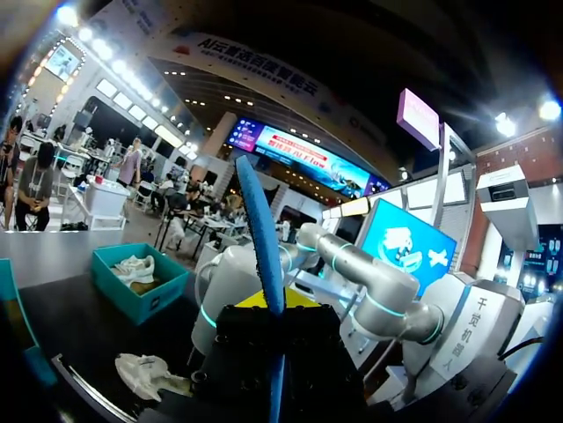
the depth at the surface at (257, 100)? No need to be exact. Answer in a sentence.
In camera coordinates, the surface at (257, 100) has a depth of 495 centimeters.
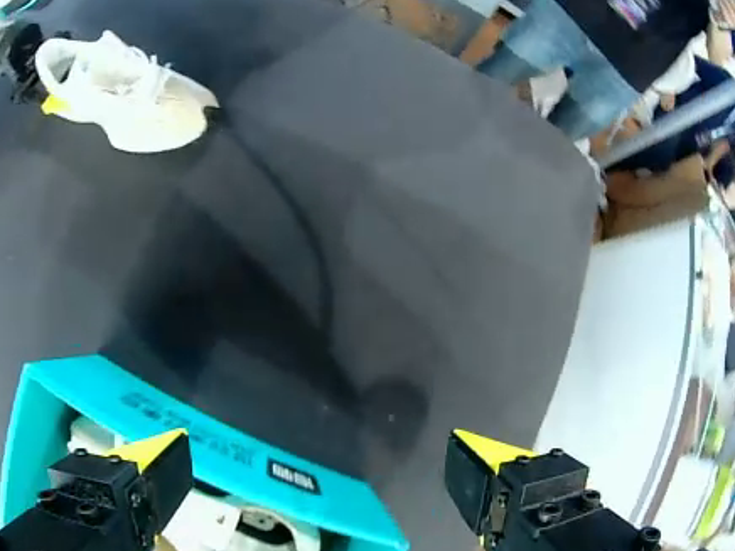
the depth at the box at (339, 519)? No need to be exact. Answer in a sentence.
In camera coordinates, the box at (339, 519) has a depth of 25 centimeters.
